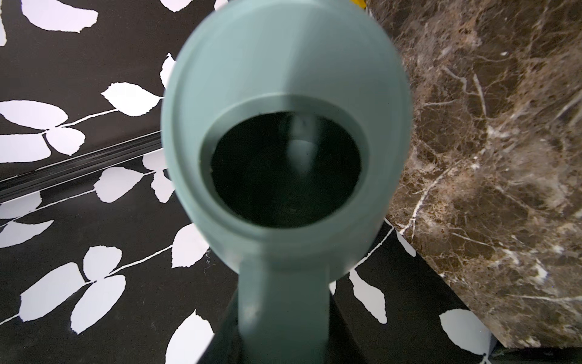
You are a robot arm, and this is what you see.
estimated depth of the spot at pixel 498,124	21.9 cm.
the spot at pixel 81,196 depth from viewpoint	45.5 cm.
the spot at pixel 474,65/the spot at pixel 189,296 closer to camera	The spot at pixel 474,65.
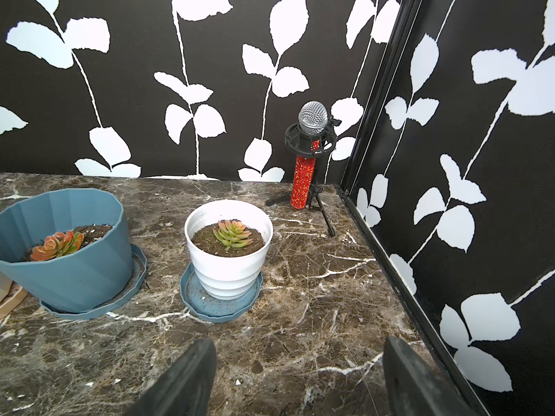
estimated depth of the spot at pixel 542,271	29.4 cm.
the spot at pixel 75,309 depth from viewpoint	34.5 cm.
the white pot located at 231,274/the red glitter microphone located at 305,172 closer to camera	The white pot.
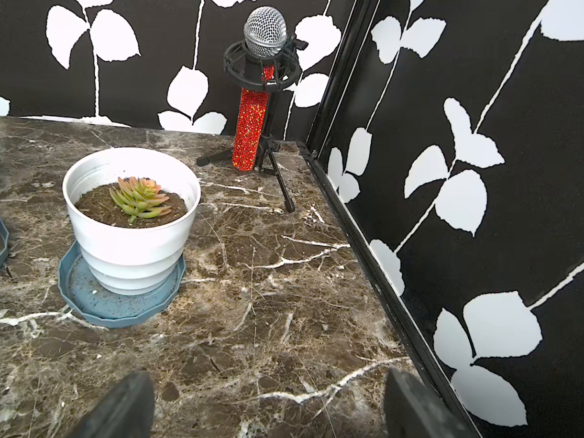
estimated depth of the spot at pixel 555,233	36.6 cm.
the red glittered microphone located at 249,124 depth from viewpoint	46.4 cm.
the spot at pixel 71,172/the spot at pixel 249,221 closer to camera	The spot at pixel 71,172.
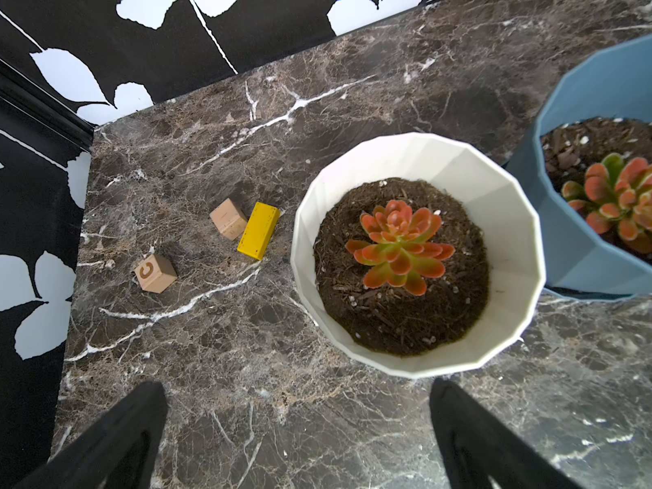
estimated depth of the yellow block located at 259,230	30.6 cm.
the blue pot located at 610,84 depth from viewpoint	19.9 cm.
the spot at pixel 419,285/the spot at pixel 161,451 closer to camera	The spot at pixel 419,285.
